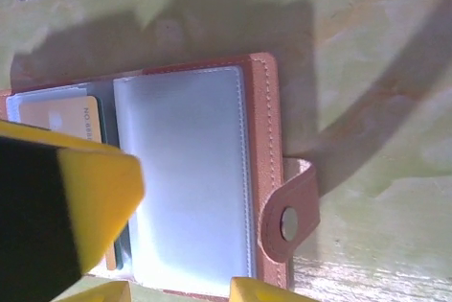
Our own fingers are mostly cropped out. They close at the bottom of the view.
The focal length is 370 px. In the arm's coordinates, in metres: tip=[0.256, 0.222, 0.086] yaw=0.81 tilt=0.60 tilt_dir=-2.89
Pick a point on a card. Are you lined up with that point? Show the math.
Card: at (61, 118)
Where the gripper would land if it went straight down: (259, 224)
Offset right in the picture: about -0.095 m
Offset up in the picture: about 0.042 m
Picture right, in the arm's axes = (cos(yaw), sin(yaw)) = (cos(0.81), sin(0.81)) = (0.689, 0.724)
Picture up, in the arm's axes = (-sin(yaw), cos(yaw)) = (-0.724, 0.689)
Move = offset right * picture right + offset up * picture up = -0.095 * (0.689, 0.724) + 0.042 * (-0.724, 0.689) = (-0.096, -0.040) m
Goal = tip + move = (0.256, 0.222) + (-0.096, -0.040) = (0.160, 0.182) m
Length of the move = sqrt((-0.096)^2 + (-0.040)^2) = 0.104 m
Lined up (within 0.02 m)? 0.104 >= 0.02, so no
